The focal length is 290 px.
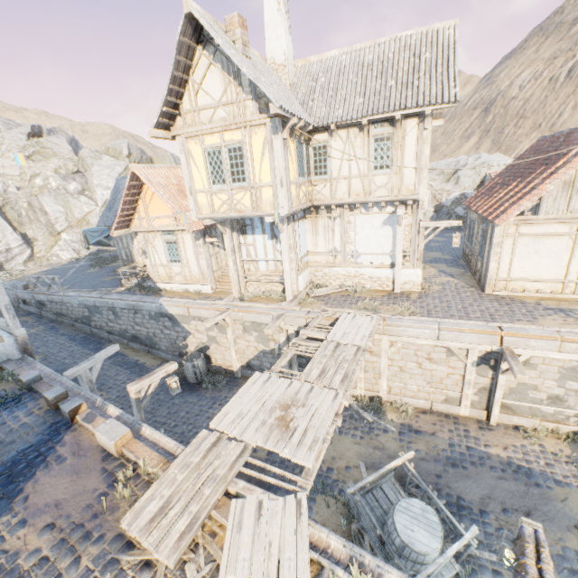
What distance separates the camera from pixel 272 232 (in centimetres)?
1291

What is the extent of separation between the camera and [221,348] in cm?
1362

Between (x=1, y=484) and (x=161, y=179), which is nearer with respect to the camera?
(x=1, y=484)

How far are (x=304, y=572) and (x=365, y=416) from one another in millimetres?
7096

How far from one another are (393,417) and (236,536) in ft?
25.5

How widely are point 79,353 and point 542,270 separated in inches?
842

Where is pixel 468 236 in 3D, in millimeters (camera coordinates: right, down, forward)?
(9697, -2858, 15633)

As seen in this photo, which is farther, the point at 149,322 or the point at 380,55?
the point at 149,322

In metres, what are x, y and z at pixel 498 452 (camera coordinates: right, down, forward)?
(6.46, 5.01, 8.89)

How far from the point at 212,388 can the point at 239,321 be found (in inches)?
129

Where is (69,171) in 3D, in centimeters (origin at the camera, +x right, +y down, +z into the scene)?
(-2972, -1593, 3906)

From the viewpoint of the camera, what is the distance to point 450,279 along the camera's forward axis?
13.9 m

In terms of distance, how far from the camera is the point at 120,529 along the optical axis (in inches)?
185

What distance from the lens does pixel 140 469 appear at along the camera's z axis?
5699mm

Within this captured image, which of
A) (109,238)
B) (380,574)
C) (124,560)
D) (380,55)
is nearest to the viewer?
(380,574)

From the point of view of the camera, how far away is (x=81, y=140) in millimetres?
78750

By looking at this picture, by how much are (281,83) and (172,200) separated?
6.80 metres

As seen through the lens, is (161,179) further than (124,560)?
Yes

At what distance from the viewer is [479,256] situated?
13.1m

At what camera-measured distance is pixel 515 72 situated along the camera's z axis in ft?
205

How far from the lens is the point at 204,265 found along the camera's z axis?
14.8 m

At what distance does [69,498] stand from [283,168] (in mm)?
9813

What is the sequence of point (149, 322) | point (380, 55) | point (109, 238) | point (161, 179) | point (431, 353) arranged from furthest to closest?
point (109, 238), point (149, 322), point (161, 179), point (380, 55), point (431, 353)
